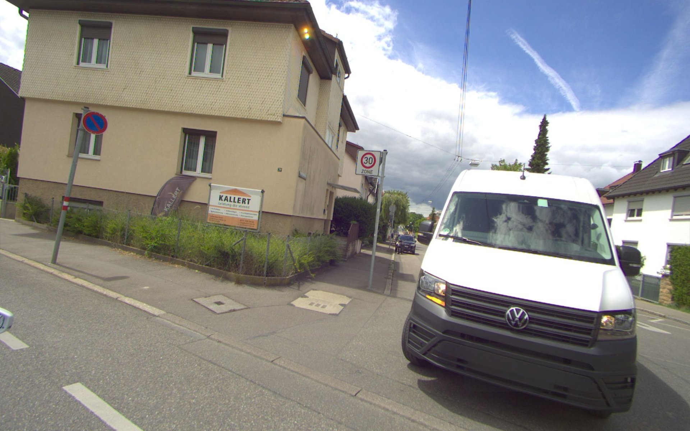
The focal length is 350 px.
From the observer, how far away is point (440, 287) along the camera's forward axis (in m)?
3.56

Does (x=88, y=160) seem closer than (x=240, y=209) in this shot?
No

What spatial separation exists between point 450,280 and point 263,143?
8.43 m

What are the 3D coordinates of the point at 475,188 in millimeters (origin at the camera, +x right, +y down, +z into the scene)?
(1705, -464, 4694)

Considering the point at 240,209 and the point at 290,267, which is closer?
the point at 290,267

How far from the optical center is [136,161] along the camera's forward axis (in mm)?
11115

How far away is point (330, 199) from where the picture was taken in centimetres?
1635

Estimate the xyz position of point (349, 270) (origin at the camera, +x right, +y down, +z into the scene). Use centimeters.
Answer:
(8, 139, 1130)

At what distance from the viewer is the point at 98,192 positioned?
1136 cm

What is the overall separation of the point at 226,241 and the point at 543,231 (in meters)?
5.92

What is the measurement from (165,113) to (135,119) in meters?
1.08

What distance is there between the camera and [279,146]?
34.3 feet

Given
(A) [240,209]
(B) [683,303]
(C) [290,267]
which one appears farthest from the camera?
(B) [683,303]

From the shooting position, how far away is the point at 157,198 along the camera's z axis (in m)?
10.7

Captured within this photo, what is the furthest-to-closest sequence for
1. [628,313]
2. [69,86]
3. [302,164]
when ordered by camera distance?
[69,86] → [302,164] → [628,313]

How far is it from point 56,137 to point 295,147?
8085 mm

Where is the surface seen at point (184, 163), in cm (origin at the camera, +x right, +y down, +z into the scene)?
(-509, -185, 1114)

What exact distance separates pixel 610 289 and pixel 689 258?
14795 millimetres

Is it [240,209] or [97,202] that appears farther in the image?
[97,202]

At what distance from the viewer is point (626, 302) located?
9.75ft

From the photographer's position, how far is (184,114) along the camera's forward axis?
10906 millimetres

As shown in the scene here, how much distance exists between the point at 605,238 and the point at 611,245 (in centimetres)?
16

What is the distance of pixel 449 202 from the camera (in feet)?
15.3
